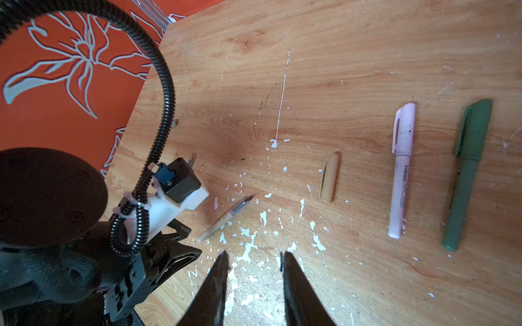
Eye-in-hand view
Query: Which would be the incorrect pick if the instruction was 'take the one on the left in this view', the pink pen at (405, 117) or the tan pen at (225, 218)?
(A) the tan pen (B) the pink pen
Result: B
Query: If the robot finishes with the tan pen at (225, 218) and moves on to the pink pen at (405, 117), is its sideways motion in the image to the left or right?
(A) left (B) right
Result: B
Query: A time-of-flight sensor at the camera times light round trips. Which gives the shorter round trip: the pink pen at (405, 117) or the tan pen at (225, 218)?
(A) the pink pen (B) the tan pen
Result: A
